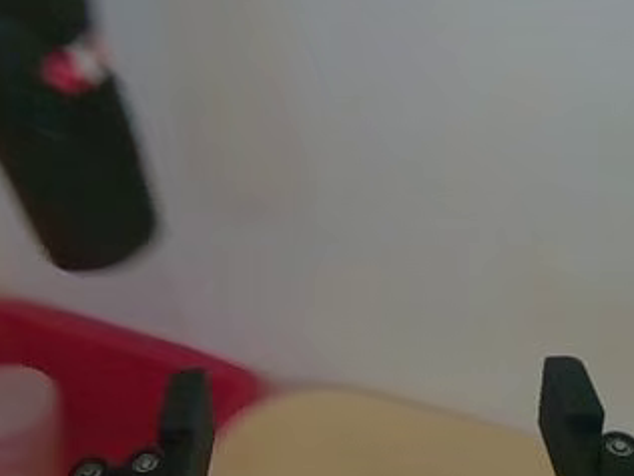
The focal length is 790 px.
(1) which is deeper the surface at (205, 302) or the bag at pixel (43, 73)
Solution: surface at (205, 302)
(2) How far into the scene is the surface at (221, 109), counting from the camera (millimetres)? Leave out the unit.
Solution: 367
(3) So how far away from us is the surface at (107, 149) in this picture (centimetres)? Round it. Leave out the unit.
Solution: 25
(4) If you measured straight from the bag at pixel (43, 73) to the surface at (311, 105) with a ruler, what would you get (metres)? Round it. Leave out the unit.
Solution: 0.14
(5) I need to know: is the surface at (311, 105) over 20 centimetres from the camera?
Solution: yep
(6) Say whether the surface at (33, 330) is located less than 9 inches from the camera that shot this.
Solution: nope
